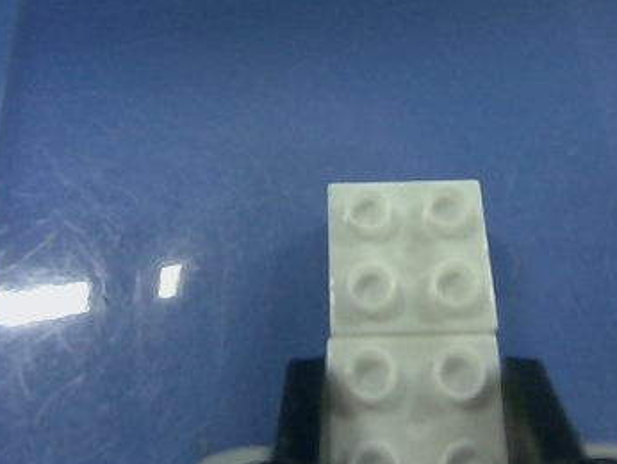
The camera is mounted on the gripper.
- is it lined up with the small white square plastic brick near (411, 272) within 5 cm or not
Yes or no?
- yes
